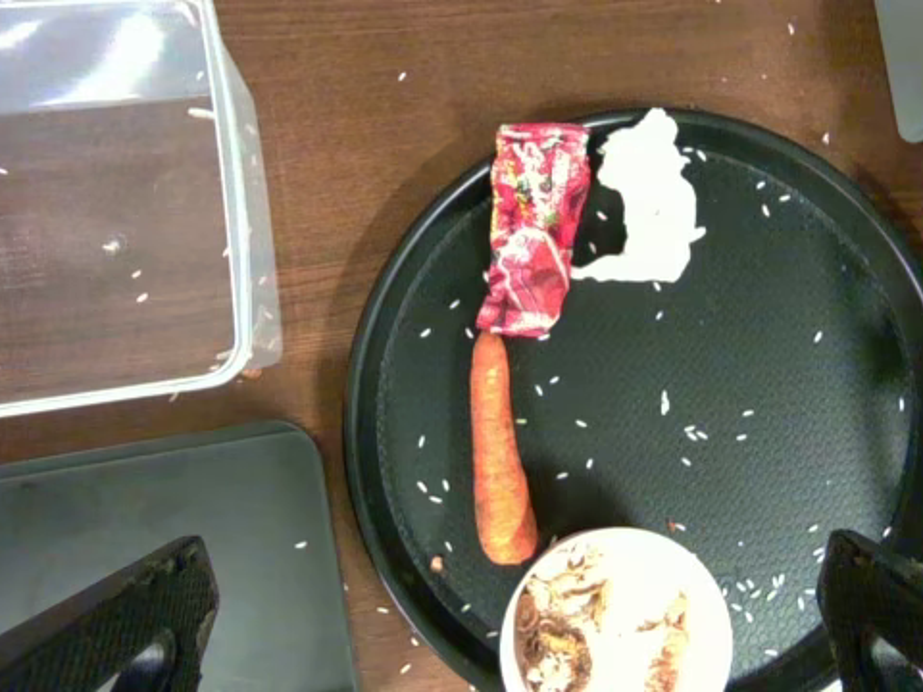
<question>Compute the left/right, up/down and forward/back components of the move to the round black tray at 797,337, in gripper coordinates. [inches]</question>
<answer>right by 7, down by 4 and forward by 11</answer>
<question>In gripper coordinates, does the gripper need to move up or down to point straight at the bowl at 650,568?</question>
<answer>down</answer>
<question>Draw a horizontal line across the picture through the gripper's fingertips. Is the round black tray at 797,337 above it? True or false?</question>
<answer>True.</answer>
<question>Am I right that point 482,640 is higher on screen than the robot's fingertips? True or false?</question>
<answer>False.</answer>
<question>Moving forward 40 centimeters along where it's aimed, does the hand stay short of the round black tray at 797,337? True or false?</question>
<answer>False.</answer>
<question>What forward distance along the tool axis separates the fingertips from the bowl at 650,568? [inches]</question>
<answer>7</answer>
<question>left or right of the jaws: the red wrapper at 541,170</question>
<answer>right</answer>
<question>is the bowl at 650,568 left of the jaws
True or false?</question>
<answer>False.</answer>
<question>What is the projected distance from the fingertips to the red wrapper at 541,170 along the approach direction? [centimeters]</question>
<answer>29</answer>
